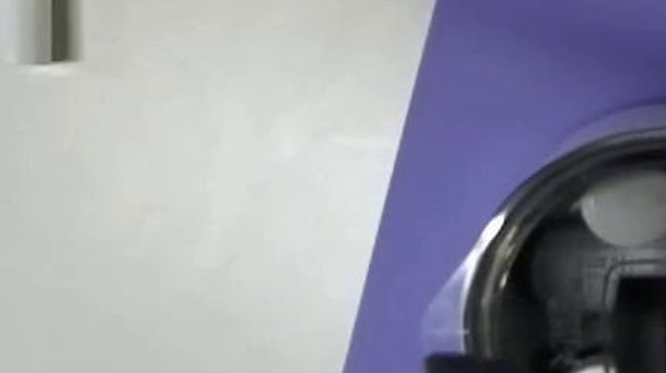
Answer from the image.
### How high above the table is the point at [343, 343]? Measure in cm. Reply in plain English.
The point at [343, 343] is 0.0 cm above the table.

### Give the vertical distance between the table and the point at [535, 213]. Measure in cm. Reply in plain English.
Relative to the table, the height of the point at [535, 213] is 9.7 cm.

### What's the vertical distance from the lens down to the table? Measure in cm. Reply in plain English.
The lens's height over the table is 34.0 cm.

